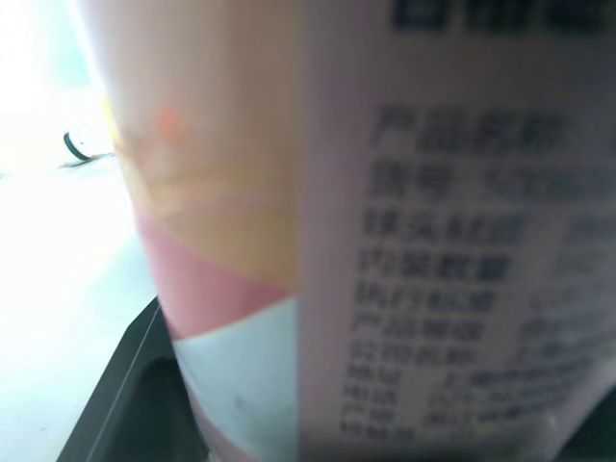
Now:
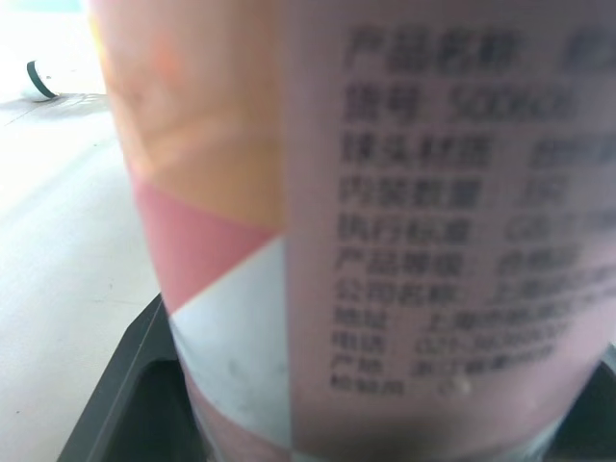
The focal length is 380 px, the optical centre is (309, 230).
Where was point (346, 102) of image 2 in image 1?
moved
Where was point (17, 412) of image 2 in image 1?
[19, 442]
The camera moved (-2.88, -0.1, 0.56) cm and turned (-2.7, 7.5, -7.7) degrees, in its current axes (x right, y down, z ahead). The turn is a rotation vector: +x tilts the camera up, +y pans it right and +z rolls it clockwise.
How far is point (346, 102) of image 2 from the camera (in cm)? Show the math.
Match in image 1: it moved, so can't triangulate
Depth ≈ 4.1 cm
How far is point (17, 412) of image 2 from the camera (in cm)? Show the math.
Match in image 1: (19, 442)
Lens distortion: small
Corrected for the turn = (19, 442) rotated by (2.7, -7.5, 7.7) degrees = (-89, 396)
Disparity in x = -89 - 17 = -106 px
Pixels from centre = -89 - 309 = -398 px
Depth = (focal length × move right - pixels from centre × move ahead) / disparity = (380 × (-2.88) - (-398) × 0.56) / (-106) = (-1094.4 - (-222.88)) / (-106) = -871.52 / (-106) = 8.2 cm
